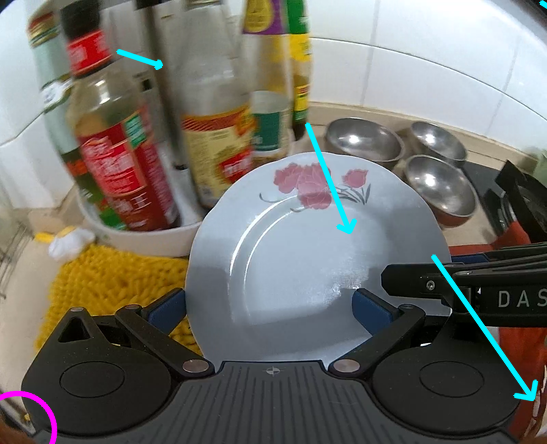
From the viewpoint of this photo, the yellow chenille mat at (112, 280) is 8.9in away.
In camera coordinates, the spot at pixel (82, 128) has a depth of 5.1in.
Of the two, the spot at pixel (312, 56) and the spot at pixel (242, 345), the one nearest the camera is the spot at pixel (242, 345).
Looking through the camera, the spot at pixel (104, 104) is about 5.1in away.
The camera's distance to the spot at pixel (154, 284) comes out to 8.9in.
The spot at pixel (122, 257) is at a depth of 9.4in.
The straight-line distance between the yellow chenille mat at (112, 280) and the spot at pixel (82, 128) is 6.3in.
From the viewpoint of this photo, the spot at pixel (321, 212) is 5.9in away.
